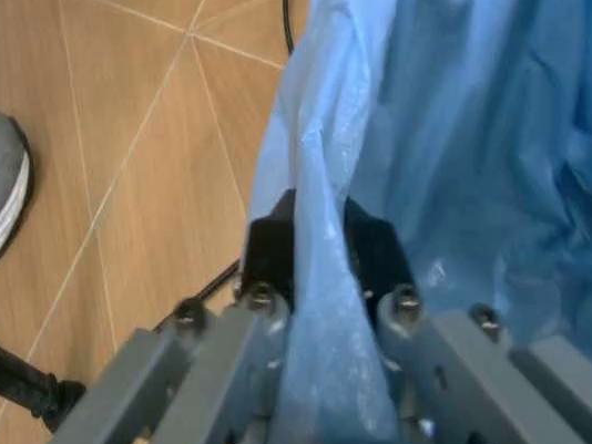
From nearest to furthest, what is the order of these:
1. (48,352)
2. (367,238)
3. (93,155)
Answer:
(367,238), (48,352), (93,155)

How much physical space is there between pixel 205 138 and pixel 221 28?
0.108 metres

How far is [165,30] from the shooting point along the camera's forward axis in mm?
399

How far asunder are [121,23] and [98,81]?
0.063m

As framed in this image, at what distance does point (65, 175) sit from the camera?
1.149 feet

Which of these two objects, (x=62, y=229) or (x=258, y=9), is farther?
(x=258, y=9)

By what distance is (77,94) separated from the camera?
37.8 cm

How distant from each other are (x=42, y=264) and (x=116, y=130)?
119 mm

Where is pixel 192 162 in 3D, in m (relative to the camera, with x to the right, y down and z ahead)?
(-0.102, -0.044, 0.350)

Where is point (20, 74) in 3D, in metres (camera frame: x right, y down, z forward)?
(-0.309, -0.124, 0.389)

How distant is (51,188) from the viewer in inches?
13.63

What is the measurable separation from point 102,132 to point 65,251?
9.8 centimetres

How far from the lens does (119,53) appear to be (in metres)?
0.392

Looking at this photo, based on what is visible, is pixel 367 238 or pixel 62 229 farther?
pixel 62 229

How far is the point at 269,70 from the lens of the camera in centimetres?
37.9

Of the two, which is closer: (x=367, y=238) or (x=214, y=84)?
(x=367, y=238)

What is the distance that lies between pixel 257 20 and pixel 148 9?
0.131 m

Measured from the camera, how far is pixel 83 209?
33.9 centimetres

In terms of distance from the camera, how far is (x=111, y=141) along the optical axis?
360 mm

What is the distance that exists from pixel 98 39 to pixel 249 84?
7.33 inches

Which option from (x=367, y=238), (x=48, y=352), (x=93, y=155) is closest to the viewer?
(x=367, y=238)

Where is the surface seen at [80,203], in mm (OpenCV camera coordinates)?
(-209, -14, 341)

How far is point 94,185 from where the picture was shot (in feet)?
1.136
